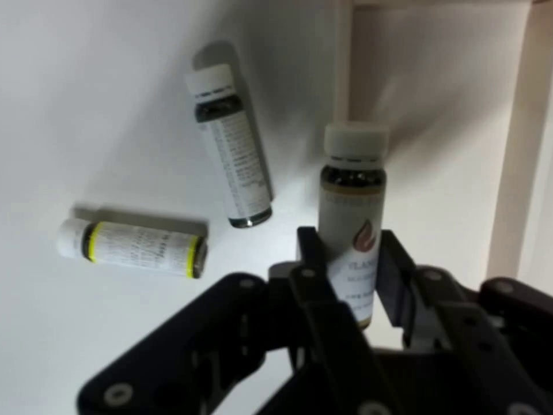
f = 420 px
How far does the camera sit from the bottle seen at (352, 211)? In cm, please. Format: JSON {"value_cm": 15.4}
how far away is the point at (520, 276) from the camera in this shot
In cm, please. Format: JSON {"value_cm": 23.0}
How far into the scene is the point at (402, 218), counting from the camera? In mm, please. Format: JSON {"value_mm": 228}
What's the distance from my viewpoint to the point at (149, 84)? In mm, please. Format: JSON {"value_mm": 214}
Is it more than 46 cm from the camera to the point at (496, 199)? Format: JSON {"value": false}
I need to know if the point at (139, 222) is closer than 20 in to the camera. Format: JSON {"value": true}
